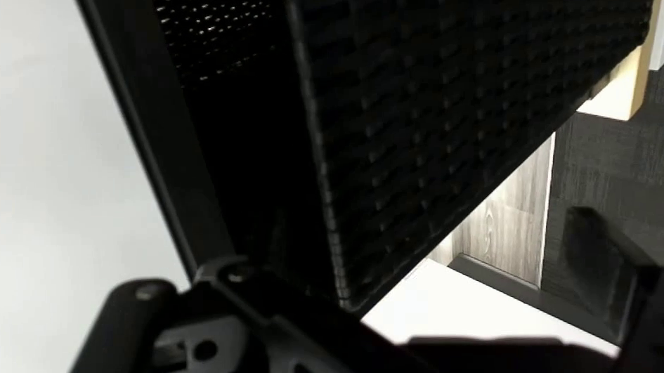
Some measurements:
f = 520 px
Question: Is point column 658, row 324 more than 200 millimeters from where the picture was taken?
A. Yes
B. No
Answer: B.

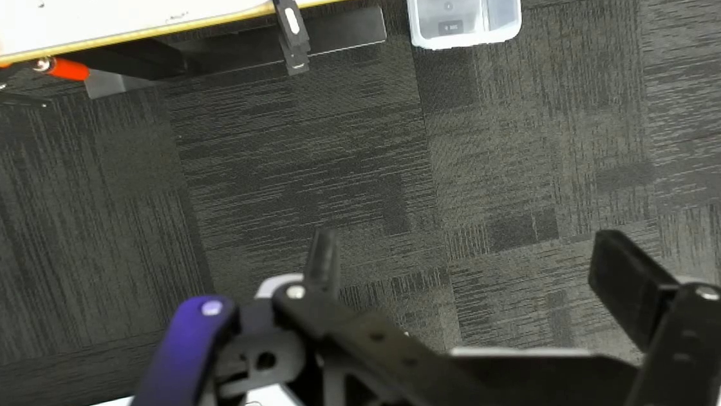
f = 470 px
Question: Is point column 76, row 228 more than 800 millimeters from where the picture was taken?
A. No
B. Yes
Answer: B.

